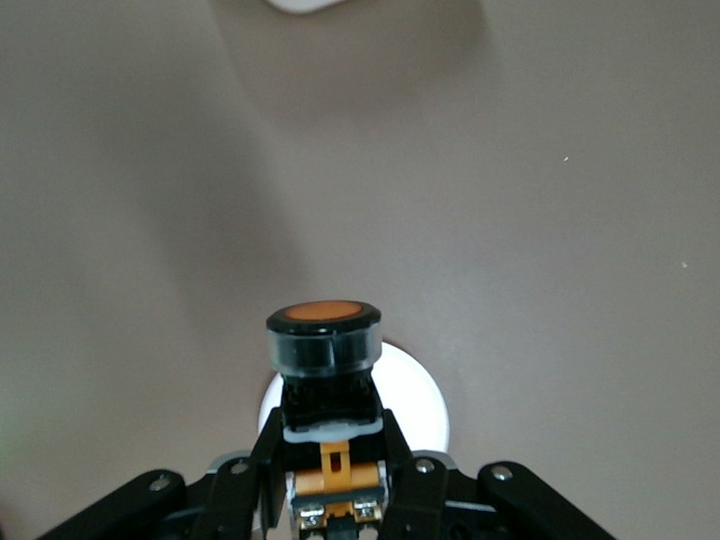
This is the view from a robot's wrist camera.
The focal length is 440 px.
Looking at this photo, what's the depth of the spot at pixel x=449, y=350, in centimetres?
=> About 44.7 centimetres.
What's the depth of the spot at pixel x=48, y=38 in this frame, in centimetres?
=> I'd estimate 43.0 centimetres.
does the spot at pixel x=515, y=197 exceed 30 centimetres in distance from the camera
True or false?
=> True.
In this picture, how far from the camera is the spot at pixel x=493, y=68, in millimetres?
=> 442 millimetres.
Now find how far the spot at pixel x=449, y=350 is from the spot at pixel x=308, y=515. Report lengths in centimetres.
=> Estimated: 34.2 centimetres.
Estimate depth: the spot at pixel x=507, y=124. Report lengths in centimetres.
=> The spot at pixel x=507, y=124 sits about 44.4 centimetres away.
